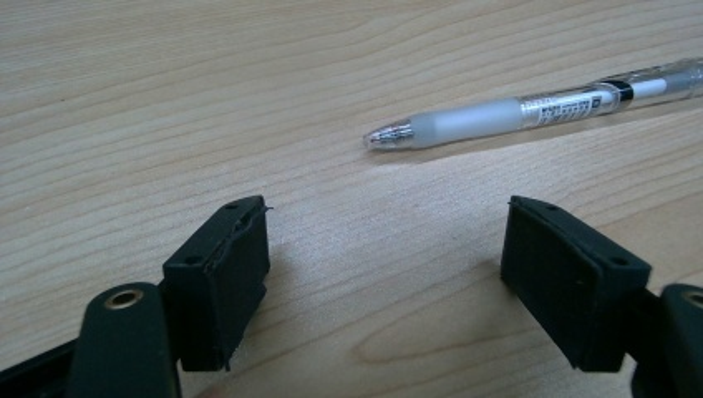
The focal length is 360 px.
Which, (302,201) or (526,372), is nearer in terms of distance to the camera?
(526,372)

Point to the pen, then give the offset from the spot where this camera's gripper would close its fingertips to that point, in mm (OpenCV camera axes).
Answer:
[533,111], offset (54, -38, 12)

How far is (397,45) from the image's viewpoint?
0.156m

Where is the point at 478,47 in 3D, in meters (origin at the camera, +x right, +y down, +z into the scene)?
(0.055, -0.066, 0.156)

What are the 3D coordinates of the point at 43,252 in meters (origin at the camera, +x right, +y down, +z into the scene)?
(-0.095, 0.017, 0.110)

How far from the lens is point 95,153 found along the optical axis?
0.128 metres

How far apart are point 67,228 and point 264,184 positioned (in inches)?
2.51

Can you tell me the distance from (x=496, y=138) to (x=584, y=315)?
7.9cm

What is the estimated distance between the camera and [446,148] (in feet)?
0.423

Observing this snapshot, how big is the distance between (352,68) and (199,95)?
0.204ft

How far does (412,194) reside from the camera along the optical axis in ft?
0.393

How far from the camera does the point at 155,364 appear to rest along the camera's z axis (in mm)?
49

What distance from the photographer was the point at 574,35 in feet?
0.523

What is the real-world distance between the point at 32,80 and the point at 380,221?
154mm

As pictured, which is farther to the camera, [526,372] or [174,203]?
[174,203]

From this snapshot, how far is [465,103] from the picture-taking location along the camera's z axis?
0.458 feet

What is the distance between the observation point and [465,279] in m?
0.106

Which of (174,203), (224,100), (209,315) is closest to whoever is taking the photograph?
(209,315)
